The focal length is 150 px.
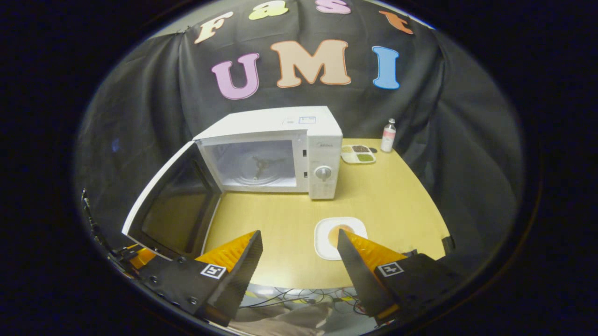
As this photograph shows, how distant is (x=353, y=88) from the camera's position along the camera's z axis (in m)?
0.58

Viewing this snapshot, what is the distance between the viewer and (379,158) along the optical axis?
0.62m

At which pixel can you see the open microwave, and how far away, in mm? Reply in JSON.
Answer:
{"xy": [280, 151], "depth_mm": 635}

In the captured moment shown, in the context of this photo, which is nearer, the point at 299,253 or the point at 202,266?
the point at 202,266

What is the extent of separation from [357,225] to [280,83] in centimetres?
73.6

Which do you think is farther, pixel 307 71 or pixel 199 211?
pixel 307 71

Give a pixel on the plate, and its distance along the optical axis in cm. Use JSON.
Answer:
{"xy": [323, 238], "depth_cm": 35.6}

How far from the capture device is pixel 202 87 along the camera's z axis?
0.55 metres

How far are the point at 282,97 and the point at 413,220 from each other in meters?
0.80

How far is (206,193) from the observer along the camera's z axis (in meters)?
0.40

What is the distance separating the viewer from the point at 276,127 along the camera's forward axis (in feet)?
1.18

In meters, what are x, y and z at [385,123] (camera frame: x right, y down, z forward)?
(0.483, -0.309, 0.687)

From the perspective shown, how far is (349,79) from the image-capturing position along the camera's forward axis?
54.7 cm

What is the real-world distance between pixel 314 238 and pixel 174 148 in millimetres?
989

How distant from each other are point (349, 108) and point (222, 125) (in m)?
0.59

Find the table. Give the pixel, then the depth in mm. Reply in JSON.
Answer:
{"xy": [387, 196], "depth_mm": 445}

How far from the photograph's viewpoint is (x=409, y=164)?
0.82 metres

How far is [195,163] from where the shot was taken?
14.00 inches

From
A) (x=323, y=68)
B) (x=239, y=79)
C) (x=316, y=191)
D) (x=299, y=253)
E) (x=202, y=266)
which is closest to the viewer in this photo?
(x=202, y=266)

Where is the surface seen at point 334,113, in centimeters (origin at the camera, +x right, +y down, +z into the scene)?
(18.2, -34.2, 69.1)
